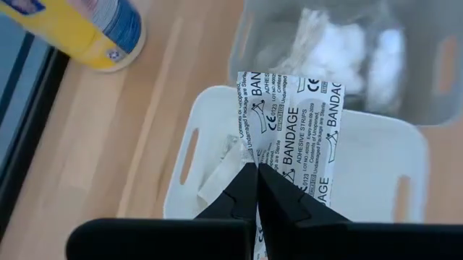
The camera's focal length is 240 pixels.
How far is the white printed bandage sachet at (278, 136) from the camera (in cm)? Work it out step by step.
True size ≈ 4.8 cm
Opposite edges: (239, 131), (336, 144)
Size in pixels = √((336 − 239)² + (144 − 131)²) = 98 px
Depth = focal length × true size ÷ size in pixels = 240 × 4.8 ÷ 98 = 11.8 cm
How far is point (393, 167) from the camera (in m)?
0.225
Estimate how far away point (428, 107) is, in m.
0.209
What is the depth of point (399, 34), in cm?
21.7
